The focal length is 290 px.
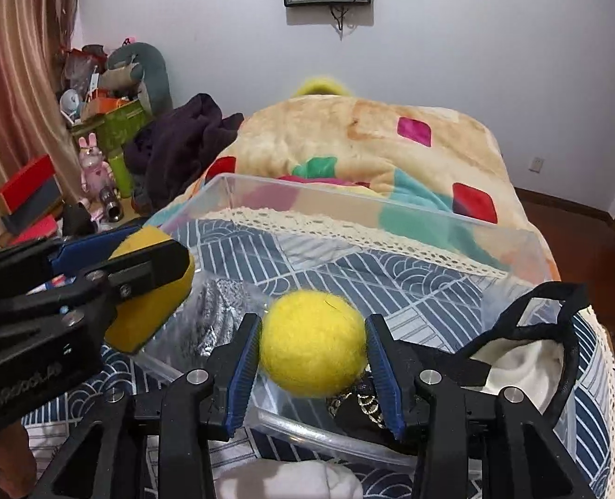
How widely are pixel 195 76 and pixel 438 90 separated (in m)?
1.267

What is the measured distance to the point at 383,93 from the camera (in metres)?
1.213

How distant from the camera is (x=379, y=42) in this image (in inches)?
41.05

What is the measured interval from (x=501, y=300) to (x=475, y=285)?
31 millimetres

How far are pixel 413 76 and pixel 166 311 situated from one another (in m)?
1.420

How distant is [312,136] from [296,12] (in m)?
0.948

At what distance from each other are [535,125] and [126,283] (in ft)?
5.682

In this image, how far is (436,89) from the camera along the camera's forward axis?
112.8 cm

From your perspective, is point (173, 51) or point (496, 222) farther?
point (173, 51)

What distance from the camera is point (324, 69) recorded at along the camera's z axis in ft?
3.909

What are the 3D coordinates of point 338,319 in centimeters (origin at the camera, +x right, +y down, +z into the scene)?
(1.2, 2.7, 10.8)

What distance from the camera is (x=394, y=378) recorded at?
2.95 inches

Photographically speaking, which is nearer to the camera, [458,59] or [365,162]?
[365,162]

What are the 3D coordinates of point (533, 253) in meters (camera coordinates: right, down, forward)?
(0.150, 0.002, 0.149)

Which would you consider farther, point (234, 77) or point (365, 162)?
point (234, 77)

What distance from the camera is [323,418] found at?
147mm

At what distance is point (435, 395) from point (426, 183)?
17.67 inches

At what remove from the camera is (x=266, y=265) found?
0.244 m

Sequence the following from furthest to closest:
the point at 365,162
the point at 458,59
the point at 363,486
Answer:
the point at 458,59 → the point at 365,162 → the point at 363,486

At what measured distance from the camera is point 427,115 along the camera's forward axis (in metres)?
0.623

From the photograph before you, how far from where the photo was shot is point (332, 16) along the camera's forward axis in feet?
3.261

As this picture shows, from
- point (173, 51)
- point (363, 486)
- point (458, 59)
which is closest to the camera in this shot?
point (363, 486)

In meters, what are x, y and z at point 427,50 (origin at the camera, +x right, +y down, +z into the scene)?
(0.546, -0.919, 1.009)
